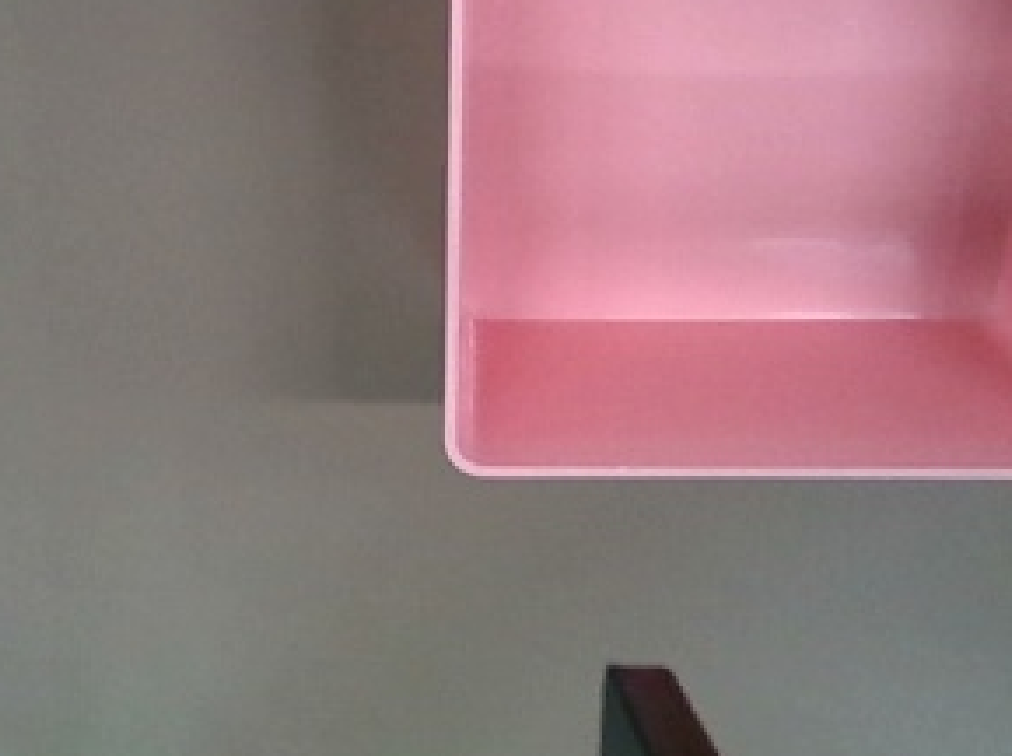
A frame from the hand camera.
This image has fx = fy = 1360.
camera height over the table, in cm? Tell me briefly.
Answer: It's 50.6 centimetres up.
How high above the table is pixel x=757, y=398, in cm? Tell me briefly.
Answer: Its height is 5.8 centimetres.
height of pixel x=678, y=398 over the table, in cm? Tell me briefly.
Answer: Its height is 5.8 centimetres.
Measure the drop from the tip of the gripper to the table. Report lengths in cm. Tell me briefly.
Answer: The tips are 37.8 centimetres up.
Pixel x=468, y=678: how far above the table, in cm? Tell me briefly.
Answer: Its height is 0.0 centimetres.
